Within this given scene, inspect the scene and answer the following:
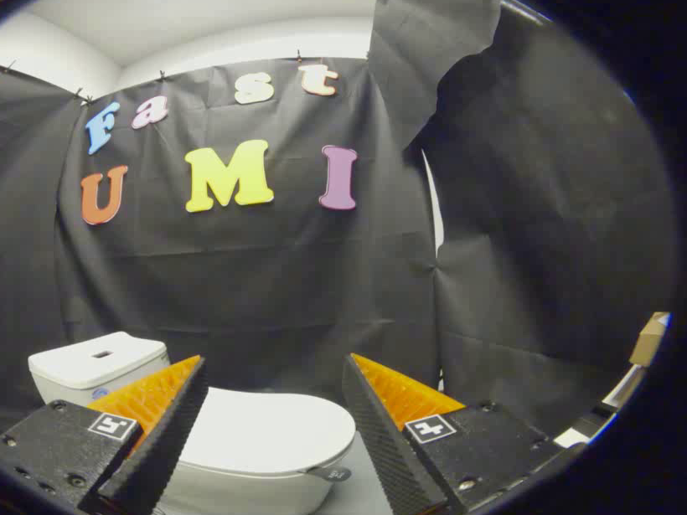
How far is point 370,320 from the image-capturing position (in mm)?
1087

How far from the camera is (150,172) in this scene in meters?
0.96

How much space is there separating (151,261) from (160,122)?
82.6 cm

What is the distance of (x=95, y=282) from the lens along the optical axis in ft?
2.93

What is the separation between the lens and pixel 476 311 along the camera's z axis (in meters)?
0.70

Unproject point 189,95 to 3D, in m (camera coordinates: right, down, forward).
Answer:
(-0.727, -0.979, 0.974)

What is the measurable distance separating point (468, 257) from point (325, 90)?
1045 millimetres

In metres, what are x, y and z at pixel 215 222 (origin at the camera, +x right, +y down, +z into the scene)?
(-0.516, -0.168, 1.006)

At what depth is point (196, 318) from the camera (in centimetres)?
101.8

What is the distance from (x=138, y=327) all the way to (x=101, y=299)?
26.4cm

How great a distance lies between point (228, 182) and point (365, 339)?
94.3 centimetres

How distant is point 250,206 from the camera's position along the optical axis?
40.43 inches

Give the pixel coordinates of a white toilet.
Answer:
(258, 469)

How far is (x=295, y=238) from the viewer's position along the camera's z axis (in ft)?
3.49

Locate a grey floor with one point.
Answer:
(359, 514)

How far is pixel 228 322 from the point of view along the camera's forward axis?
1037 millimetres

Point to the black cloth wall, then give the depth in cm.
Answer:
[258, 285], 105.1 cm
